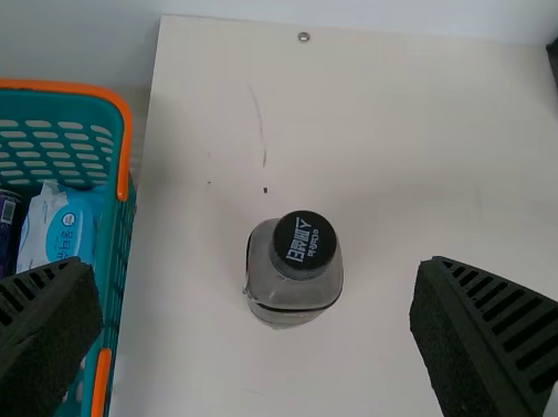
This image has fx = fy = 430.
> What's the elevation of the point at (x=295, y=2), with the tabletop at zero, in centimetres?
Roughly 3.3 centimeters
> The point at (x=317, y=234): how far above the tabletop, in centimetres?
Roughly 16.6 centimeters
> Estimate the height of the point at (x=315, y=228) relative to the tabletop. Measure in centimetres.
Roughly 16.6 centimeters
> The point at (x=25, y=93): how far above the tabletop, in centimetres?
Roughly 4.0 centimeters
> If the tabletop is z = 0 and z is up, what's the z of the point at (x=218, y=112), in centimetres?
Roughly 0.0 centimeters
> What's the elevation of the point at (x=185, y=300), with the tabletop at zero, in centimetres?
Roughly 0.0 centimeters
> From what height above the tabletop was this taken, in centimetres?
Roughly 40.1 centimeters
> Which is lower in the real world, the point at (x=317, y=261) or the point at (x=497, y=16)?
The point at (x=497, y=16)
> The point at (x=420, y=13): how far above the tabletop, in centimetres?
Roughly 3.1 centimeters
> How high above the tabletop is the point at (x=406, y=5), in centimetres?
Roughly 4.1 centimeters
